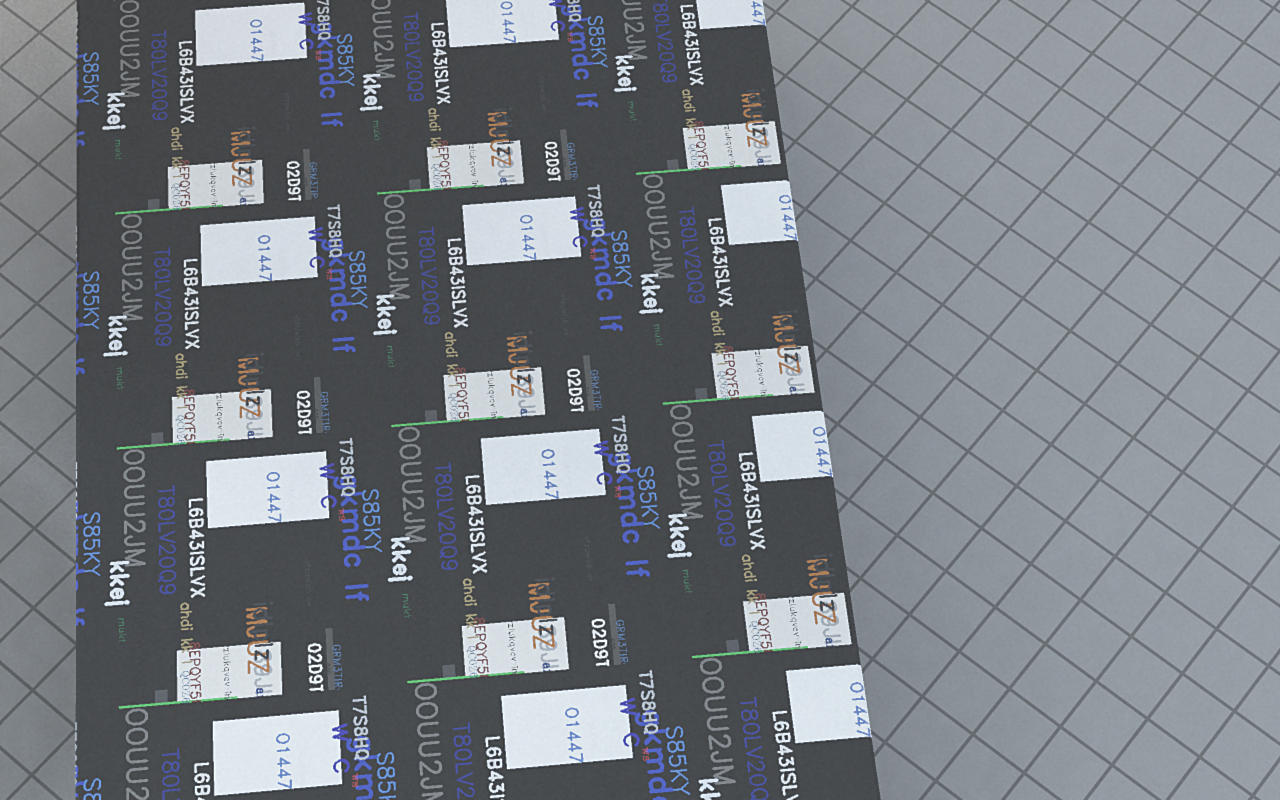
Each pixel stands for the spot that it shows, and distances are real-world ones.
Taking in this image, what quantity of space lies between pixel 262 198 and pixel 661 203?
0.283 ft

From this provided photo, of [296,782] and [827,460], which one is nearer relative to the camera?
[296,782]

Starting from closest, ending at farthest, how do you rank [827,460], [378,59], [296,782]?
[296,782]
[827,460]
[378,59]

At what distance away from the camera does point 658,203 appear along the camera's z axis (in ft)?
1.782

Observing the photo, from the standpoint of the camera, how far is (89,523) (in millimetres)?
507

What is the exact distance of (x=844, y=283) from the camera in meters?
0.607

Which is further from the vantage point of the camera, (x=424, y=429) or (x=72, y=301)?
(x=72, y=301)

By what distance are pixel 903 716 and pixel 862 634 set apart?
0.021 m

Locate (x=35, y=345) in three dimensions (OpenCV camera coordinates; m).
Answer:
(-0.144, -0.013, 0.596)

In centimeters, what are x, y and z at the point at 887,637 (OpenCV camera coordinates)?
(5.6, 5.4, 56.6)

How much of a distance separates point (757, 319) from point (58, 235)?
0.185 metres

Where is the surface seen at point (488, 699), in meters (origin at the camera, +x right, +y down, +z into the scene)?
(-0.030, 0.059, 0.491)

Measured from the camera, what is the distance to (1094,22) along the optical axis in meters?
0.643

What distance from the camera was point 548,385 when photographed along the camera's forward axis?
523 millimetres

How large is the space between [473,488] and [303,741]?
0.063 meters

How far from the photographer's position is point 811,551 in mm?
507

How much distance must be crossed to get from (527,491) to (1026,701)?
0.423 ft

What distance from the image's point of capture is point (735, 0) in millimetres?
568

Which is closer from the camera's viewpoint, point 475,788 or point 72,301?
point 475,788

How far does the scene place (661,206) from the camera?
1.781 ft

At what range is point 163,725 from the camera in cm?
48.8

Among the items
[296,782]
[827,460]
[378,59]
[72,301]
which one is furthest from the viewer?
[72,301]
